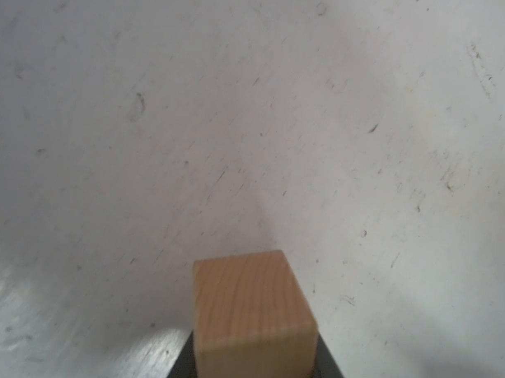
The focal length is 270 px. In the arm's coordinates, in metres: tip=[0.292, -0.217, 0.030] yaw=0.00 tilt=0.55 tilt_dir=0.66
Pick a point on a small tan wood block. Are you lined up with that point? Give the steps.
Small tan wood block: at (230, 330)
Spot straight below the gripper: (245, 344)
Gap right in the picture ≈ -0.013 m
Gap up in the picture ≈ 0.020 m
Picture right, in the arm's axes = (cos(yaw), sin(yaw)) = (cos(0.00), sin(0.00)) = (1.000, 0.000)
Picture up, in the arm's axes = (-sin(yaw), cos(yaw)) = (0.000, 1.000)
Move = gap right × picture right + gap up × picture up = -0.013 × (1.000, 0.000) + 0.020 × (0.000, 1.000) = (-0.013, 0.020) m
New position = tip + move = (0.292, -0.217) + (-0.013, 0.020) = (0.279, -0.197) m
Distance to move = √((-0.013)² + 0.020²) = 0.024 m
Lined up (within 0.02 m)? 0.024 ≥ 0.02, so no
